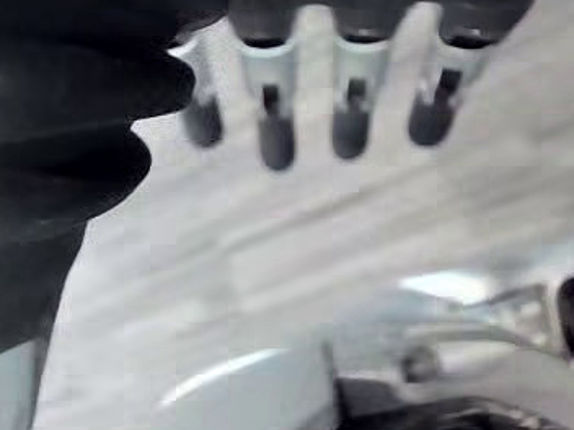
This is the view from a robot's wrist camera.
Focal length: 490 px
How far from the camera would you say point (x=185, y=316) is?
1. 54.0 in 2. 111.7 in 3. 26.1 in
3. 26.1 in

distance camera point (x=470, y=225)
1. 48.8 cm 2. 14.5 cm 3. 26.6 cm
1. 48.8 cm

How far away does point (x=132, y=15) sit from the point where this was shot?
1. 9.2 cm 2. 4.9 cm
2. 4.9 cm

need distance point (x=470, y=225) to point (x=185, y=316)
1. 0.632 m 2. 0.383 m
2. 0.383 m

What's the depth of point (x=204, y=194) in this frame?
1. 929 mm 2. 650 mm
2. 650 mm

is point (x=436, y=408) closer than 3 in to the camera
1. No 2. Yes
1. No

